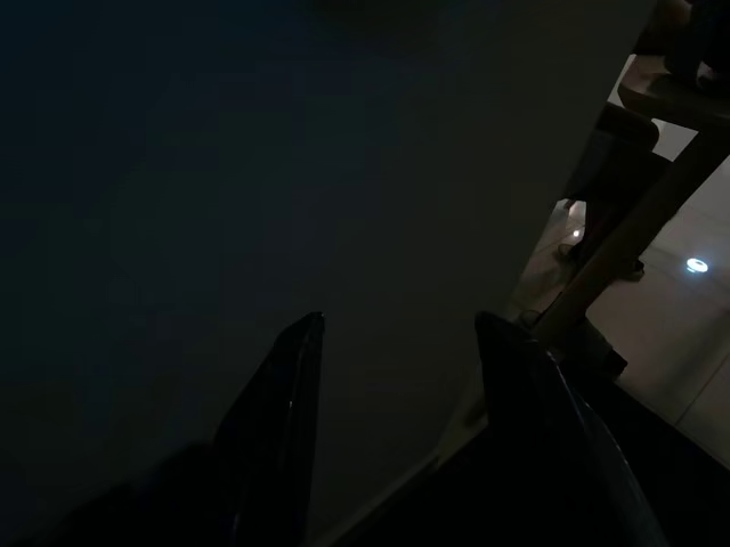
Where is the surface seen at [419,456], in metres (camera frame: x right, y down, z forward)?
(0.095, 0.319, 0.800)

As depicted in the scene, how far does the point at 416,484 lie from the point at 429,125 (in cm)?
79.0

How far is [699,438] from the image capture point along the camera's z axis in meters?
0.947

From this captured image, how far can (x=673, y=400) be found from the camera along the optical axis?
3.308 feet

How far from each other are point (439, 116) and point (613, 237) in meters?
0.633

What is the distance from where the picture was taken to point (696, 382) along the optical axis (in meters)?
1.057

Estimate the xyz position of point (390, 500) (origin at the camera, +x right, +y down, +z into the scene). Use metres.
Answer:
(0.046, 0.412, 0.827)

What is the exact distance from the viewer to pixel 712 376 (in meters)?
1.076

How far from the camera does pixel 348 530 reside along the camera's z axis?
766 millimetres

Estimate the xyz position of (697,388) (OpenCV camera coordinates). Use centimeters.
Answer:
(76.9, 26.2, 104.5)

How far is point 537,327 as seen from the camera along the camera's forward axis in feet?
2.944

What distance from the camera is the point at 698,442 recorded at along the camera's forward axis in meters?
0.932

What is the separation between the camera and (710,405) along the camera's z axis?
3.314ft

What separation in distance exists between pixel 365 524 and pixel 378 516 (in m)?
0.031

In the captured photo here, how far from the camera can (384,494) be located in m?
0.794
